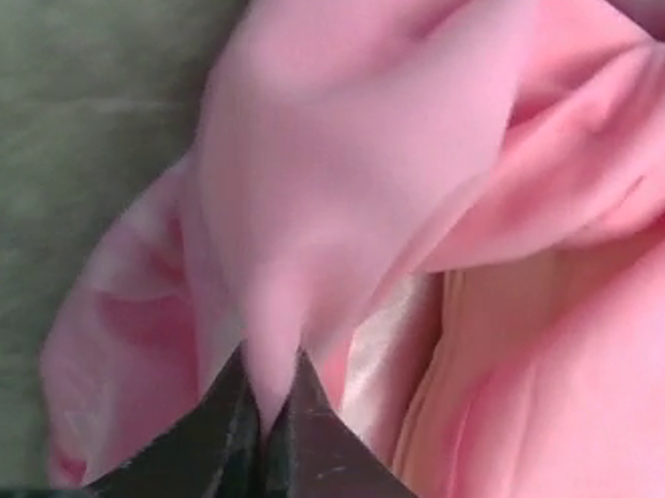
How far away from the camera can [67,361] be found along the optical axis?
0.604 ft

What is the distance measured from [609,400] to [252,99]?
103 mm

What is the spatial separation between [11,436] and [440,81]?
0.132 m

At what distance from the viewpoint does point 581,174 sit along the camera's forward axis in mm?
181

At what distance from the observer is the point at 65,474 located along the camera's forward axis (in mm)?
196

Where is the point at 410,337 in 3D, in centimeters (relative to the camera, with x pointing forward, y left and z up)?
(19.6, -1.9, -2.2)

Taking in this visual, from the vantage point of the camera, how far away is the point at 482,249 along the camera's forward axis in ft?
0.598

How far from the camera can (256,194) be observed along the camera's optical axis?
151 millimetres

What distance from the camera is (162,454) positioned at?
90 millimetres

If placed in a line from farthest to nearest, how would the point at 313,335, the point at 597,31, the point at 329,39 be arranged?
the point at 597,31 → the point at 329,39 → the point at 313,335

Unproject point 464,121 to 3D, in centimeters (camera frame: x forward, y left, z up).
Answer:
(16.2, -2.7, 2.6)

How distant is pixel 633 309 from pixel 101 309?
0.397 ft

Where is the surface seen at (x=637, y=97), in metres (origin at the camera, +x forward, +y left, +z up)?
(0.185, -0.071, 0.035)

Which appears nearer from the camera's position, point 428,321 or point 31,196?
point 31,196

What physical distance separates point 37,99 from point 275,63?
5.2 cm

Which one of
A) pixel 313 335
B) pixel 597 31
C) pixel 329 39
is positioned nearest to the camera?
pixel 313 335

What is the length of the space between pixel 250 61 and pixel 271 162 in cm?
2.4

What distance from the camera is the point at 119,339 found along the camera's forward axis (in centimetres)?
17.9

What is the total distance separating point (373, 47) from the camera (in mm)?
173

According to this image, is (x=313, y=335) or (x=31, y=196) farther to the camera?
(x=31, y=196)

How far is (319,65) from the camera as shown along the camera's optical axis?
0.549 feet

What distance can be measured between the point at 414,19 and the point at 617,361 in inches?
3.50

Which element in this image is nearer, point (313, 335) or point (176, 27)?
point (313, 335)
